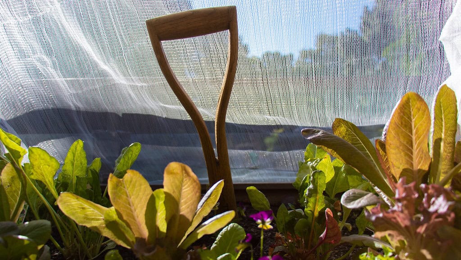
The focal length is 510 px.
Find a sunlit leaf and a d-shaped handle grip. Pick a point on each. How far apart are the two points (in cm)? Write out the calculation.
Sunlit leaf: at (443, 133), depth: about 55.4 cm
D-shaped handle grip: at (192, 30), depth: about 60.8 cm
Offset in the image plane: about 30.1 cm
Depth offset = 60.8 - 55.4 = 5.4 cm
Straight-line distance = sqrt(offset in the image plane^2 + depth offset^2) = sqrt(30.1^2 + 5.4^2) = 30.6 cm
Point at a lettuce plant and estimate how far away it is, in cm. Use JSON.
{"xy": [151, 212], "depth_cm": 53.6}
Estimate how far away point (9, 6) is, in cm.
79.7
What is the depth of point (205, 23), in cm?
60.4
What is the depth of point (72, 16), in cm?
78.9
